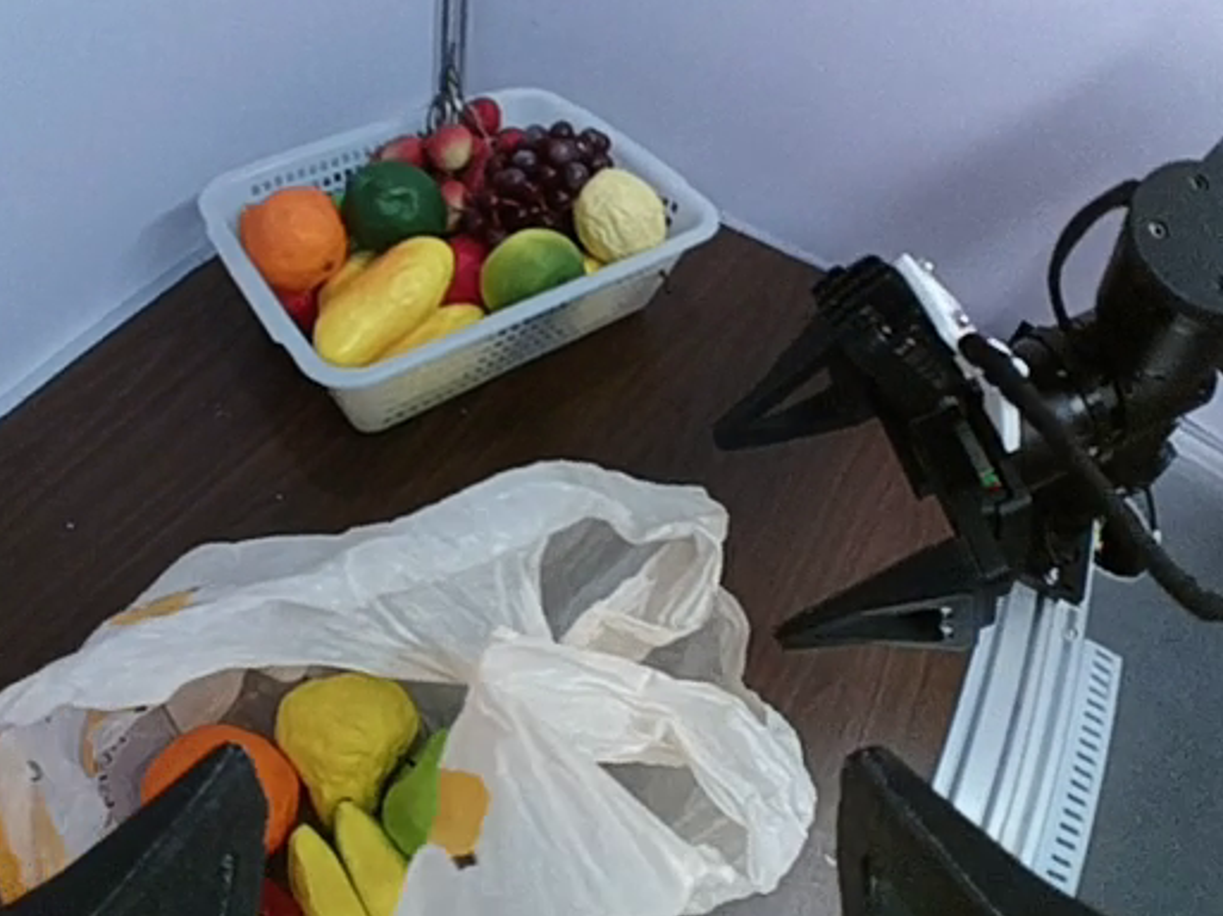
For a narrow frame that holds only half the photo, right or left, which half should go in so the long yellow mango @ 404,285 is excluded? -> Right
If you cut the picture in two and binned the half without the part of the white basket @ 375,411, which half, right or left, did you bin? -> Right
